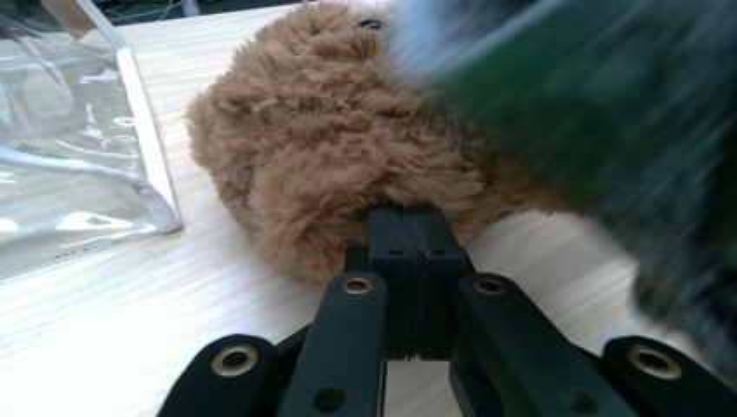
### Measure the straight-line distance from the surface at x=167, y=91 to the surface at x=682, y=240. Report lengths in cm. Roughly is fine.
31 centimeters.

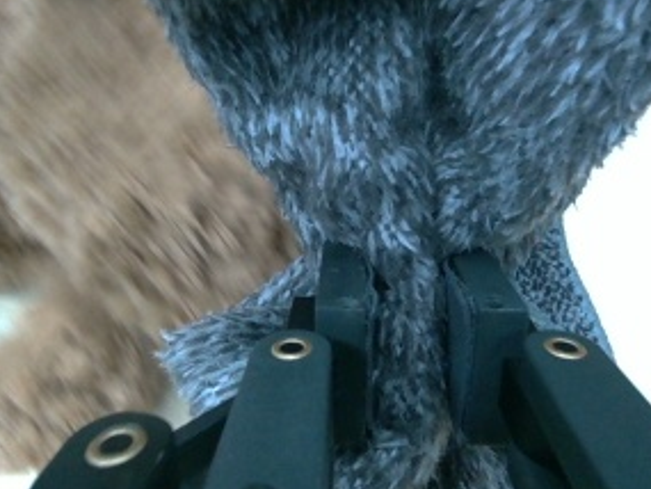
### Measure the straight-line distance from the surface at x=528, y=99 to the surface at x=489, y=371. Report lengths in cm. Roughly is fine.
5 centimeters.

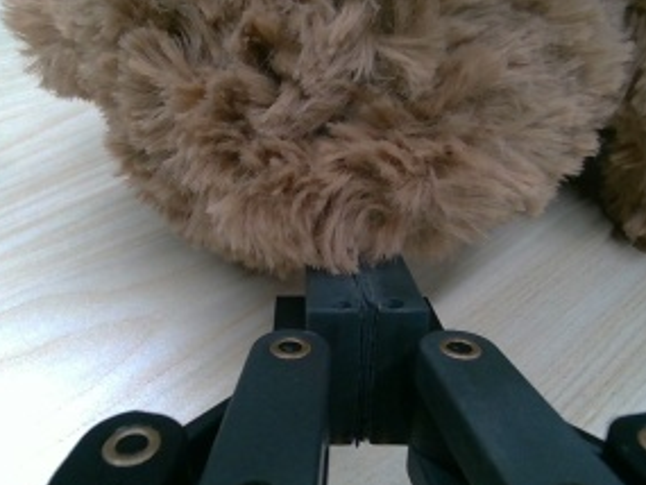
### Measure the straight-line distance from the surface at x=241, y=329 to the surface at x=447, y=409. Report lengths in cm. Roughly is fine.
9 centimeters.

